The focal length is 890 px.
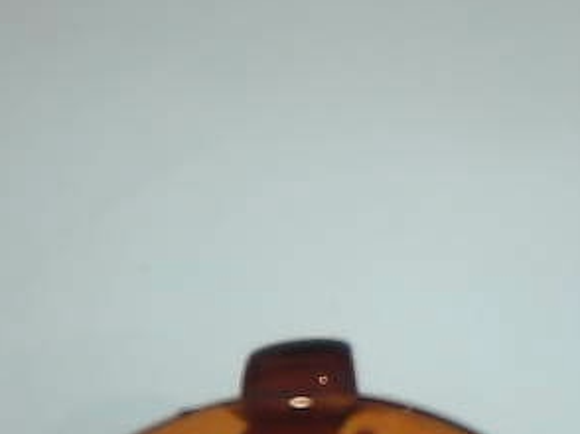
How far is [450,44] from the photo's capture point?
0.699 ft

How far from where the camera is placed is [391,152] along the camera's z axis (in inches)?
7.54

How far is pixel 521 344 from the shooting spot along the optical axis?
0.515 feet

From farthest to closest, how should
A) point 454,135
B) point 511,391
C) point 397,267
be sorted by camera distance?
point 454,135 → point 397,267 → point 511,391

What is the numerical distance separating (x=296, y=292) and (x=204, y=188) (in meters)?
0.03

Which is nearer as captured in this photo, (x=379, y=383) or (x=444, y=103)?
(x=379, y=383)

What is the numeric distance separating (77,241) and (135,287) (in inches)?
0.66

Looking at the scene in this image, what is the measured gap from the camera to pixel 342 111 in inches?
7.91

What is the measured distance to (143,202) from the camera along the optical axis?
0.614 feet

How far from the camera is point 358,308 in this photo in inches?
6.52

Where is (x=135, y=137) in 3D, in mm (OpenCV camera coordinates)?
(-32, -17, 200)

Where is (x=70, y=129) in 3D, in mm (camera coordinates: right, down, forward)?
(-46, -18, 203)

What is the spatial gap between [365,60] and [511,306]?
0.248ft

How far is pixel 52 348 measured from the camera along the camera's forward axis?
16.6 centimetres

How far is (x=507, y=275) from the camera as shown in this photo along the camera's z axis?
168mm

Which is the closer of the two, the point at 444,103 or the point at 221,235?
the point at 221,235

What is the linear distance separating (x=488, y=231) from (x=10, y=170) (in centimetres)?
9.8

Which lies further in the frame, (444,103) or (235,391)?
(444,103)

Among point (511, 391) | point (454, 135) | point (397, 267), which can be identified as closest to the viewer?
point (511, 391)

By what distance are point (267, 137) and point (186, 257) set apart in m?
0.04

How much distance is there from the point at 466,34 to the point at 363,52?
0.03 metres

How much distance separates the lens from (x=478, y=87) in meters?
0.20

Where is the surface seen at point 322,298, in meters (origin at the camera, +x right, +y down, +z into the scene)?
(0.006, 0.015, 0.168)
